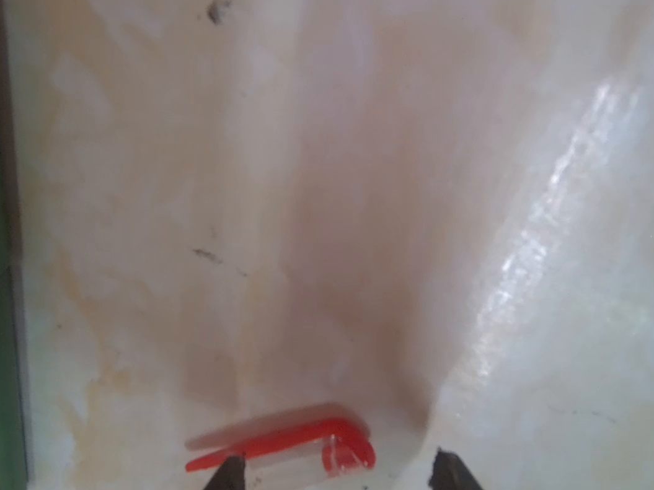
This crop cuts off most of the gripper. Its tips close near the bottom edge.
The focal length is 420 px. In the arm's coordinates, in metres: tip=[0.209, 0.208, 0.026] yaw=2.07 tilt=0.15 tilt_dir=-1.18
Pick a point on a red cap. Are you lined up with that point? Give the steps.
Red cap: at (285, 456)
Going straight down, the gripper lands at: (342, 426)
Gap right in the picture: about -0.016 m
Gap up in the picture: about -0.014 m
Picture right, in the arm's axes = (cos(yaw), sin(yaw)) = (cos(2.07), sin(2.07)) = (-0.479, 0.878)
Picture up, in the arm's axes = (-sin(yaw), cos(yaw)) = (-0.878, -0.479)
Move = gap right * picture right + gap up * picture up = -0.016 * (-0.479, 0.878) + (-0.014) * (-0.878, -0.479) = (0.020, -0.007) m
Goal = tip + move = (0.209, 0.208) + (0.020, -0.007) = (0.229, 0.201) m
Distance to move = sqrt(0.020^2 + (-0.007)^2) = 0.021 m
Lined up (within 0.02 m)? 0.021 >= 0.02, so no
